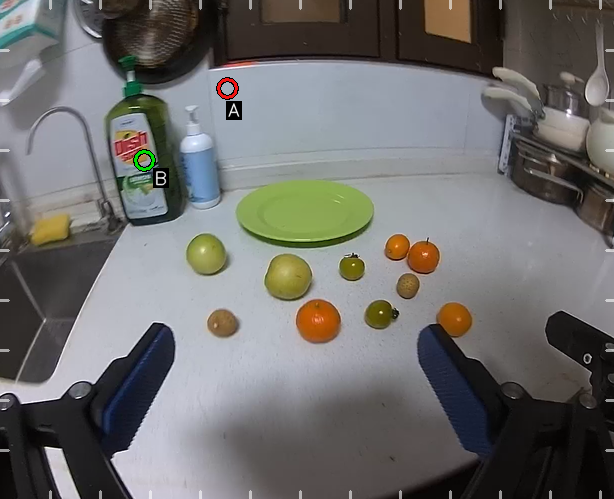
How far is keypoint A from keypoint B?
Roughly 21.3 cm.
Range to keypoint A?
Roughly 51.2 cm.
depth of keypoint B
Roughly 43.2 cm.
